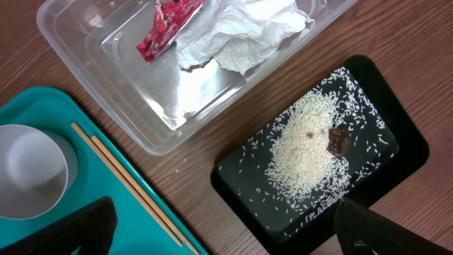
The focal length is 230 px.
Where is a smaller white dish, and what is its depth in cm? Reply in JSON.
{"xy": [38, 156], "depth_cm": 31.9}
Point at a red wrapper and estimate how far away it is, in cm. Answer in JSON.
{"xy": [165, 22], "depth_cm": 28.3}
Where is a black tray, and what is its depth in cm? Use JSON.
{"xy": [370, 190], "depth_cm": 35.0}
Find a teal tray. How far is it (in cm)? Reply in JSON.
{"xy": [43, 109], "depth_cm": 31.9}
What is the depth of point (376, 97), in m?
0.338
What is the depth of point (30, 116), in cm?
31.9
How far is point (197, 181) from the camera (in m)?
0.348
